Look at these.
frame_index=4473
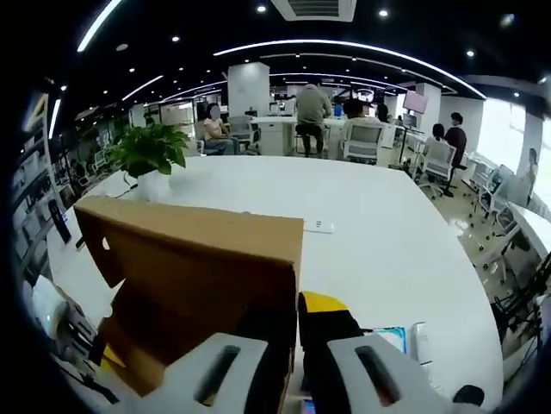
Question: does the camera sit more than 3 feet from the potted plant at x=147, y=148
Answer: no

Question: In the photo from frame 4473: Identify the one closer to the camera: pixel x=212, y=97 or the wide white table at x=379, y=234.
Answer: the wide white table at x=379, y=234

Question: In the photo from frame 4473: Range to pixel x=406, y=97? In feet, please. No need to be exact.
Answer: 7 feet

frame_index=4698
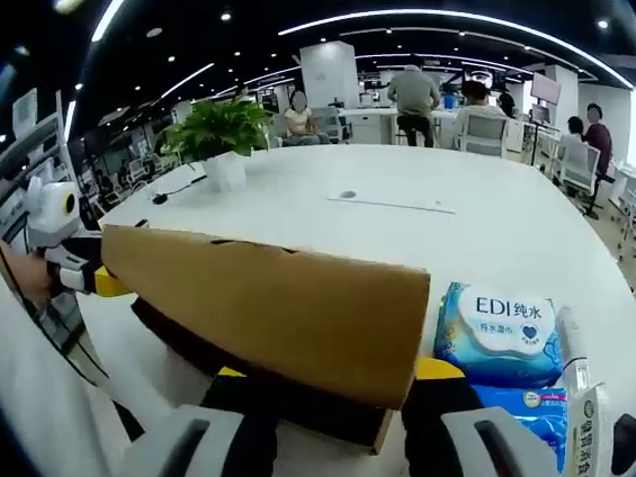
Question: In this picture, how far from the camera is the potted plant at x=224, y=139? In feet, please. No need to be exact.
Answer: 2 feet

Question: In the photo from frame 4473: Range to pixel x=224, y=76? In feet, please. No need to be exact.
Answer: 14 feet

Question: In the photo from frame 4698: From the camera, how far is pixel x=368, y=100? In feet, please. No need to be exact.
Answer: 16 feet

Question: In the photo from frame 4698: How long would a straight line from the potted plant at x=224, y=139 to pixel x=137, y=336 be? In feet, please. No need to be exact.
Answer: 2 feet

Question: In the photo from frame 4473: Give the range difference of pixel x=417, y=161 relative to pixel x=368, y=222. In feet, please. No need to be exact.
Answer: 6 feet

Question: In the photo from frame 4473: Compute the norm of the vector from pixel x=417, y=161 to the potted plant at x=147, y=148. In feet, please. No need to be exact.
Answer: 11 feet

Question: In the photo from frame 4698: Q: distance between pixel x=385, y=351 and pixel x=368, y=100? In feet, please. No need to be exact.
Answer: 19 feet

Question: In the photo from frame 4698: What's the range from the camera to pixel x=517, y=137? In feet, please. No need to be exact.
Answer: 10 feet

